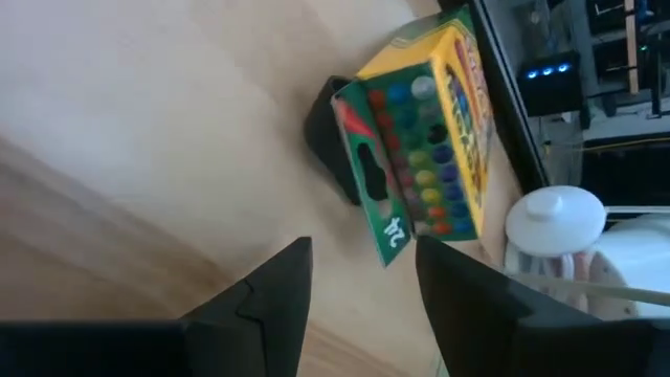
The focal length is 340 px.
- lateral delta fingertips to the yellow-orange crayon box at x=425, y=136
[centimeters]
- 2.1 centimetres right
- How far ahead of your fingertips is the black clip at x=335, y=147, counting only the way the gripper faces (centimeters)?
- 2.3 centimetres
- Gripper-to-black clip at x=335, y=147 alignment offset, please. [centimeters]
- 1.1 centimetres left, then 2.9 centimetres up
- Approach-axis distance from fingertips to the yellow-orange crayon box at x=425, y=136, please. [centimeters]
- 2.2 centimetres
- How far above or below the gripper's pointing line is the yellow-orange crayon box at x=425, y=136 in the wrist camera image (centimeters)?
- 3.3 centimetres up
